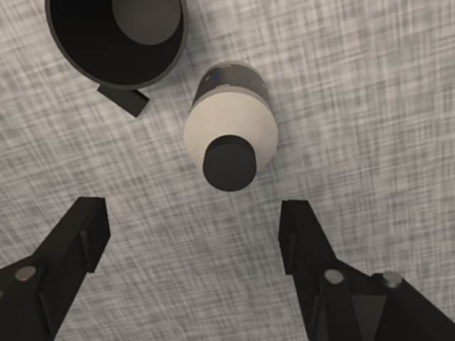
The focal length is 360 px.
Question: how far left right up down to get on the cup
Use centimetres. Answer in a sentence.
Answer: Relative to where the gripper currently aims, the cup lies 7 cm to the left and 4 cm up.

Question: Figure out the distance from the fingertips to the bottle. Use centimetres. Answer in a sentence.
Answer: The Euclidean distance from the gripper fingertips to the bottle is 9 cm.

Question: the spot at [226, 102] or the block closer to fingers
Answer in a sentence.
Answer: Comparing the spot at [226, 102] with the block, the fingertips are nearer to the spot at [226, 102].

